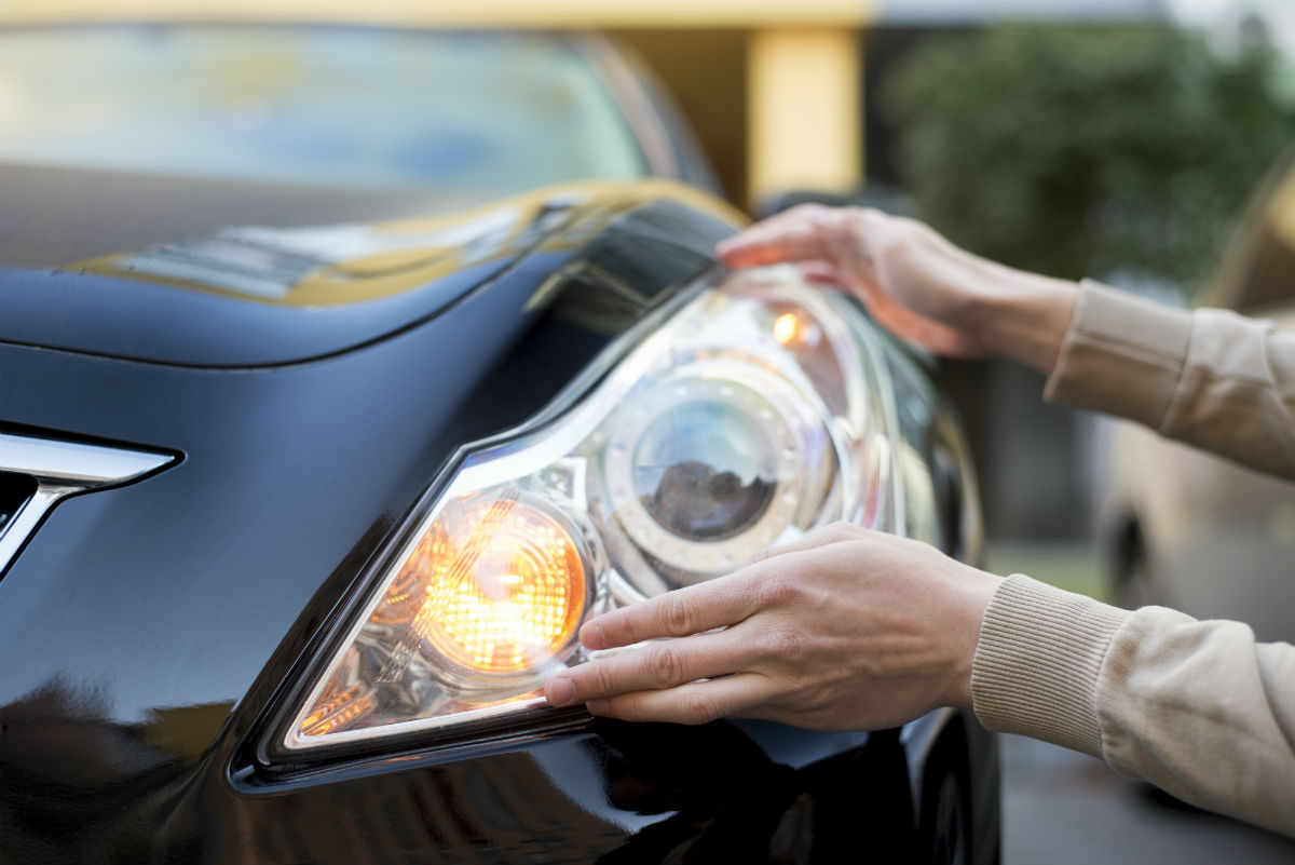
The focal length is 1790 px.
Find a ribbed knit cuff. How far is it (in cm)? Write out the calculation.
Position in the image: (1043, 663)
Edges: (1040, 583), (1047, 741)
Size in the image = √((1047 - 1040)² + (741 - 583)²) = 158 px
Actual size ≈ 6.6 cm
Depth = focal length · actual size / size in the image = 1790 · 6.6 / 158 = 74.8 cm
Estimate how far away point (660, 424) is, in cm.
81.9
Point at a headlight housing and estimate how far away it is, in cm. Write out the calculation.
Position in the image: (617, 505)
Edges: (286, 739), (867, 334)
Size in the image = √((867 - 286)² + (739 - 334)²) = 708 px
Actual size ≈ 31.4 cm
Depth = focal length · actual size / size in the image = 1790 · 31.4 / 708 = 79.4 cm
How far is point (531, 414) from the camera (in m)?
0.801
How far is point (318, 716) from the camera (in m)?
0.733
